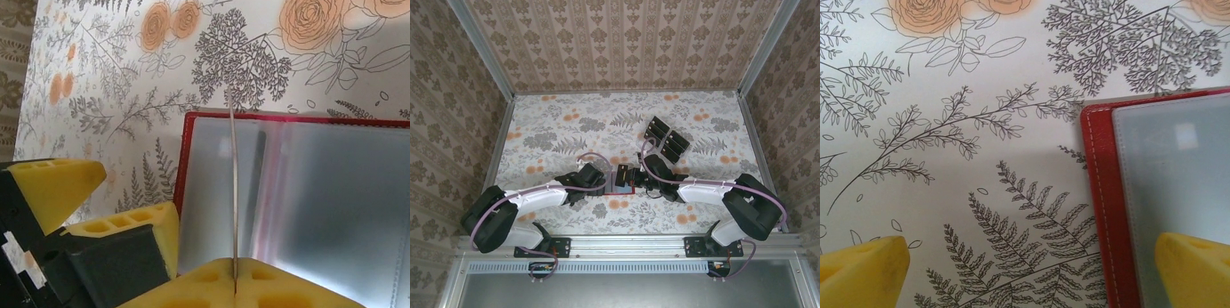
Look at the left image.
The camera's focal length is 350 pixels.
**Is it the surface at [90, 290] or the surface at [80, 129] that's closer to the camera?**
It's the surface at [90, 290].

**What's the straight distance from the surface at [90, 290] over to the surface at [295, 89]? A rough figure will do.**
~130 millimetres

**Verify: the surface at [346, 236] has smaller depth from the camera than the surface at [301, 68].**
yes

**Work out how far the surface at [295, 89] is from the camera's viewpoint. A rough figure will do.**
Depth: 170 millimetres.

**Is the surface at [359, 259] less than 100 millimetres from the camera?**
no

**How far away from the viewer does the surface at [58, 219] sit? A rough figure will do.**
The camera is 258 millimetres from the surface at [58, 219].

